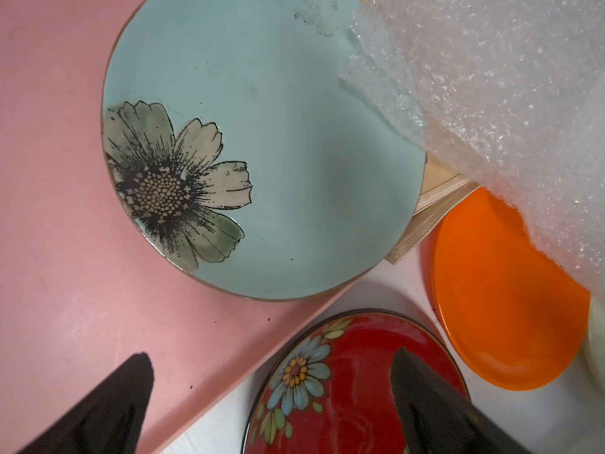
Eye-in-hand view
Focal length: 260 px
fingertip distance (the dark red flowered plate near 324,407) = 10.2 cm
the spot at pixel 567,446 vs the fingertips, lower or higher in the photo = Lower
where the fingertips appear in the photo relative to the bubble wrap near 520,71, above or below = Below
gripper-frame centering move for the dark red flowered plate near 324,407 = Right by 3.5 cm; down by 8.9 cm
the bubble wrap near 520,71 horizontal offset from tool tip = Right by 15.2 cm
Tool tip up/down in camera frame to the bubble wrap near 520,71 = Up
